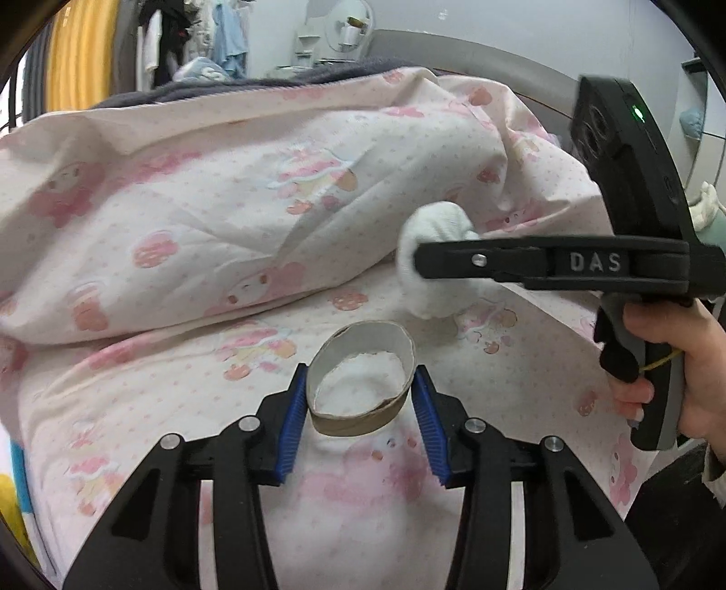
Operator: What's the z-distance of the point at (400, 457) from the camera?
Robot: 0.119 meters
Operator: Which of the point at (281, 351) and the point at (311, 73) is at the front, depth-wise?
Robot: the point at (281, 351)
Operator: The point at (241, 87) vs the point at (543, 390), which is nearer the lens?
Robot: the point at (543, 390)
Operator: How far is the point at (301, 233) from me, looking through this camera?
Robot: 0.158 meters
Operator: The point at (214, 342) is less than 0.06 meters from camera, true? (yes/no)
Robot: no
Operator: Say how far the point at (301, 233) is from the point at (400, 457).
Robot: 0.133 meters
